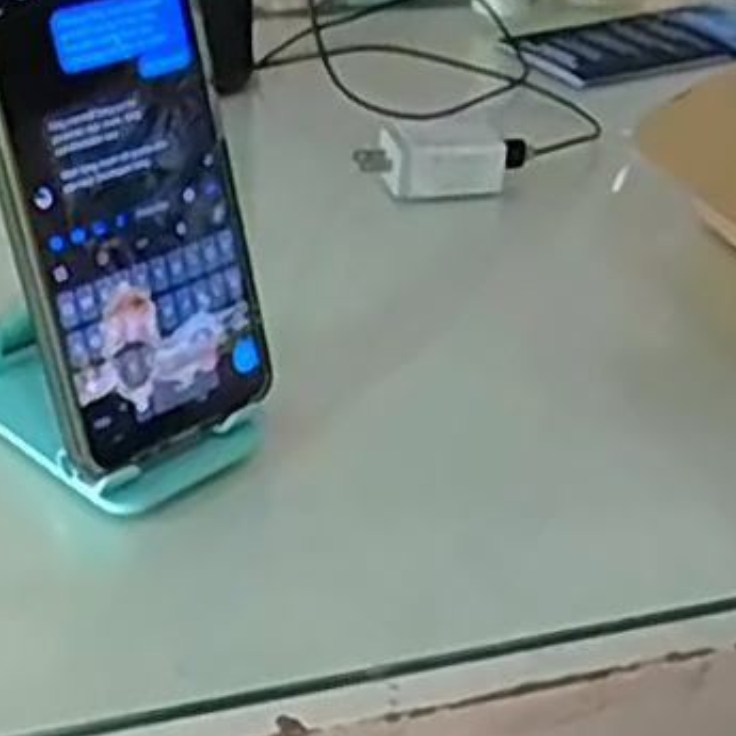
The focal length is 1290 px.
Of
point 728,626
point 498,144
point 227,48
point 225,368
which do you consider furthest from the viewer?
point 227,48

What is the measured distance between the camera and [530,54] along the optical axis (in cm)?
81.7

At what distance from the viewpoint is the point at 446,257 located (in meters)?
0.670

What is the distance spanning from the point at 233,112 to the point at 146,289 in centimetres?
39.9

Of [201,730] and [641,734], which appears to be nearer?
[201,730]

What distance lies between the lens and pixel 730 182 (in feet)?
1.782

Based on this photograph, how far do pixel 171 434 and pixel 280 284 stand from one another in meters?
0.391

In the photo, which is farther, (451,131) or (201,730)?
(451,131)

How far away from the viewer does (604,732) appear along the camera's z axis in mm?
398

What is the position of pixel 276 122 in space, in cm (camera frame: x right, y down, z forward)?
(-5.4, -14.3, 75.1)

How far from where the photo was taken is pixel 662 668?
1.267 feet

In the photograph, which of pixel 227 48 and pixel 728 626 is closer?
pixel 728 626

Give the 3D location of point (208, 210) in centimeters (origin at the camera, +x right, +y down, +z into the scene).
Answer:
(-5.2, -5.2, 42.0)

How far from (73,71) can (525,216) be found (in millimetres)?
320

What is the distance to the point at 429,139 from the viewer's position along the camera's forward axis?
0.635m

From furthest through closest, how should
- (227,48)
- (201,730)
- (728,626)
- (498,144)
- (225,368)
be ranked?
1. (227,48)
2. (498,144)
3. (225,368)
4. (728,626)
5. (201,730)

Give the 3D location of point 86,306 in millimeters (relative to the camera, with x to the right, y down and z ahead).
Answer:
(-87, -19, 394)

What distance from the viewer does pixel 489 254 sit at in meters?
0.659

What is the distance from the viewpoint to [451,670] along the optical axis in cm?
37.3

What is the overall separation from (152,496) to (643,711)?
0.167 metres

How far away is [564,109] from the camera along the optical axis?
744mm

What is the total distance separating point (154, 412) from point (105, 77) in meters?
0.107
